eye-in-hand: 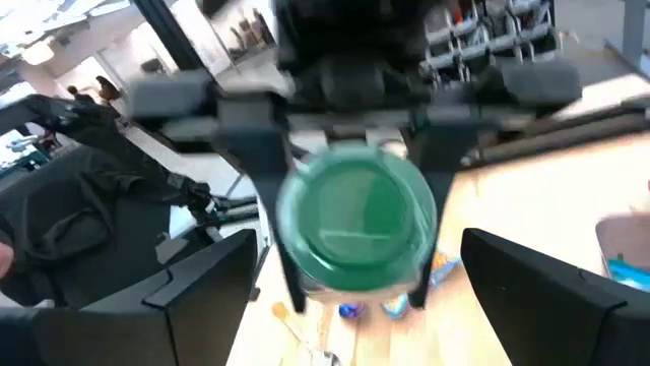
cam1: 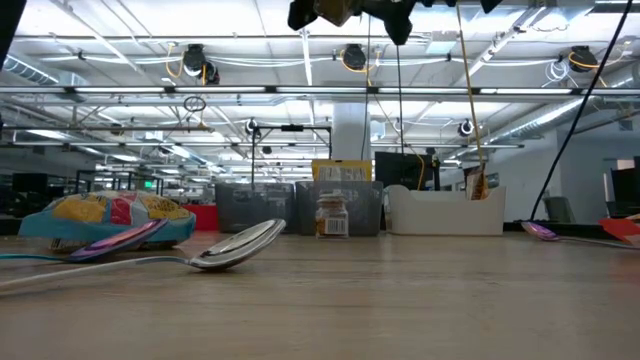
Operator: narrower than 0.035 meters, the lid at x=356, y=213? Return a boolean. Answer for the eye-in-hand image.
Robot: false
